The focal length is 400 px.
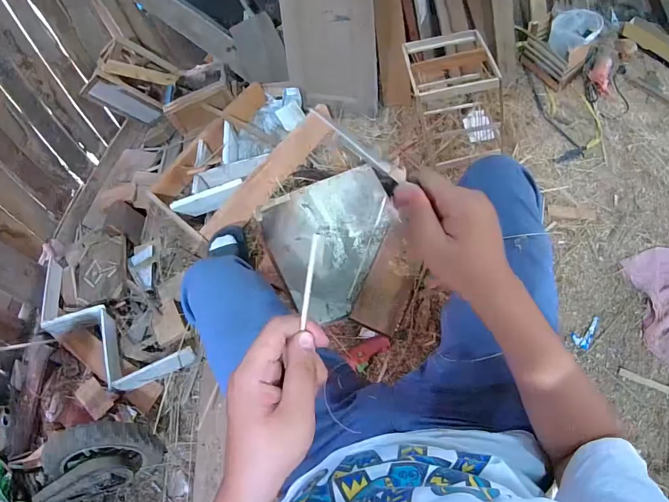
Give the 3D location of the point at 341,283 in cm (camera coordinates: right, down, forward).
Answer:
(1.6, 7.1, 86.4)

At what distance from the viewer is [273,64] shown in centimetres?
145.9

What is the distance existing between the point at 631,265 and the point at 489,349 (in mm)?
720

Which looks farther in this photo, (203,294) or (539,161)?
(539,161)

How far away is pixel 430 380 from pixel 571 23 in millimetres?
1146

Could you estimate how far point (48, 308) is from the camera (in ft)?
3.60

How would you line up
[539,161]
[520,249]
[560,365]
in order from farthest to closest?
[539,161], [520,249], [560,365]

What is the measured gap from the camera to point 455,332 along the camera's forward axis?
1.723 ft

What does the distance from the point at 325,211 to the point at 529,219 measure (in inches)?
20.03

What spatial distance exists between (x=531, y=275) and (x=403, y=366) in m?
0.57

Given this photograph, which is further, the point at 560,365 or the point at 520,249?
the point at 520,249

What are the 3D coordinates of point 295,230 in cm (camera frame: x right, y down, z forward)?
(-8.7, -4.6, 89.4)

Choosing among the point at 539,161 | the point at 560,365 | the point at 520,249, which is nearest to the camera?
the point at 560,365

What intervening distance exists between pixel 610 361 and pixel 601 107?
0.81 metres

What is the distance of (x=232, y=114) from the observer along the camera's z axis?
1.40 metres

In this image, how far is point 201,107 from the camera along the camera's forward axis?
137.5cm

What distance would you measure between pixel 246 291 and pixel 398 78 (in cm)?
96.9

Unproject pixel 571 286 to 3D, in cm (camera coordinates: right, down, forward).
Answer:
(61.2, 9.2, 89.3)

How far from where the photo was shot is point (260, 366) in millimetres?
271

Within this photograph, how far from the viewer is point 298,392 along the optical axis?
0.27 meters

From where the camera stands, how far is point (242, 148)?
1.36 m

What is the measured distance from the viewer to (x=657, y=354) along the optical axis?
734mm
